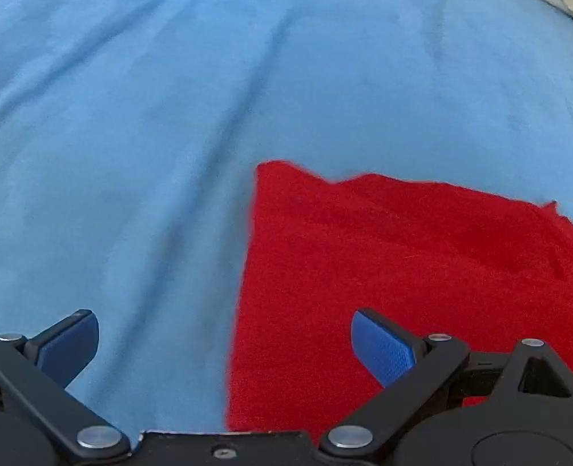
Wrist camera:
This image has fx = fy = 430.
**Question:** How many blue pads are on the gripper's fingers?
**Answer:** Two

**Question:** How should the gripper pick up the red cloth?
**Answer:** Pinch a raised fold or edge

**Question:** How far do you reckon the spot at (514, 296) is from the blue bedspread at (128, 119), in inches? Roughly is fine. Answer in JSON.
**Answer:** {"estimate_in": 11}

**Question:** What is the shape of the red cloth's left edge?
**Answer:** It is nearly straight, running up to a rounded corner.

